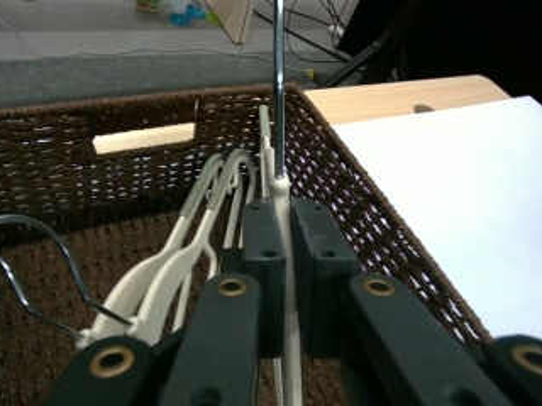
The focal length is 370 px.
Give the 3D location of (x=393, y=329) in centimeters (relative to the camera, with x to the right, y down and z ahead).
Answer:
(2.0, 2.0, 6.0)

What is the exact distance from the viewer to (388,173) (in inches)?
18.20

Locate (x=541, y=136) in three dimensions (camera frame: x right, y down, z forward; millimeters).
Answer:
(441, -110, 620)

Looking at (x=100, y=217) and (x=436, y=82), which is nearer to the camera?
(x=100, y=217)

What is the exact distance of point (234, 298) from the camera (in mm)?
67

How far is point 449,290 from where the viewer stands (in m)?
0.220

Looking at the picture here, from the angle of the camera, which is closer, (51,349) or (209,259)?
(51,349)

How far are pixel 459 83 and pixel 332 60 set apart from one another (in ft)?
4.087

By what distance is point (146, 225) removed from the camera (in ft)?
1.047

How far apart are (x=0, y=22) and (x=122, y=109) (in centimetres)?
166.0

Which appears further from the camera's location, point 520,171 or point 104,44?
point 104,44

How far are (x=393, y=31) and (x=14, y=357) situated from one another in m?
1.562

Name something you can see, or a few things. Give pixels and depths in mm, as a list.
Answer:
- basket (21,144): 233 mm

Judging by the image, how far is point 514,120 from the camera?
627 millimetres

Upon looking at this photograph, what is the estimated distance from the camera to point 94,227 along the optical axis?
30.3 centimetres

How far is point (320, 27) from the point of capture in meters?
2.030

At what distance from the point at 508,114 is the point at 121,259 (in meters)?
0.655

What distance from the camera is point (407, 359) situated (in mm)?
54
